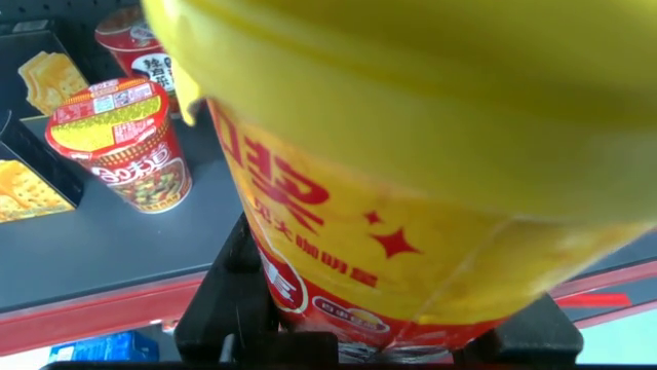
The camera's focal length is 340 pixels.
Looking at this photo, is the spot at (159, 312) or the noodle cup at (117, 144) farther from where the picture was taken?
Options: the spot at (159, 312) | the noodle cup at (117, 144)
the spot at (159, 312)

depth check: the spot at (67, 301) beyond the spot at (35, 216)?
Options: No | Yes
No

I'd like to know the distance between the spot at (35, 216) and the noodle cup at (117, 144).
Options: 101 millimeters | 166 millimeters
166 millimeters

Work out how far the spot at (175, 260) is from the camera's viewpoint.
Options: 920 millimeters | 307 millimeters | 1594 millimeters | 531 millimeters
307 millimeters

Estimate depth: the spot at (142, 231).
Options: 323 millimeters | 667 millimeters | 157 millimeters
323 millimeters

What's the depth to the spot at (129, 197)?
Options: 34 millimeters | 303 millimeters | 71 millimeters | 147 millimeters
303 millimeters

